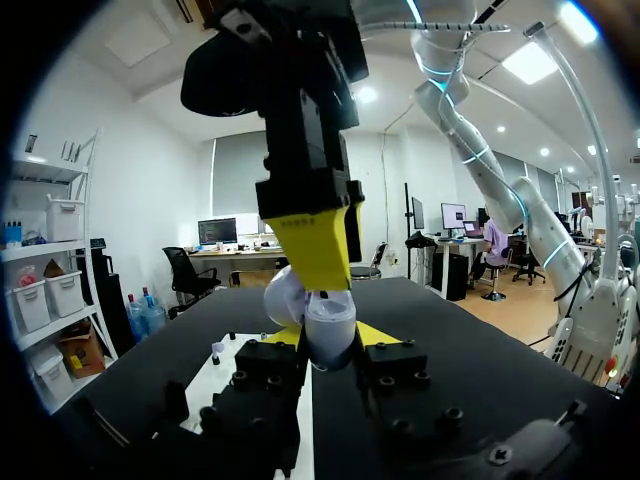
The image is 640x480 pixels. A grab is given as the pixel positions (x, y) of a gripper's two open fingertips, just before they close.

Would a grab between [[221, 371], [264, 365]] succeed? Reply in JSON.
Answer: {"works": false, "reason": "misses"}

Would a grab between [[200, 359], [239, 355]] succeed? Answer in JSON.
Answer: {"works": true}

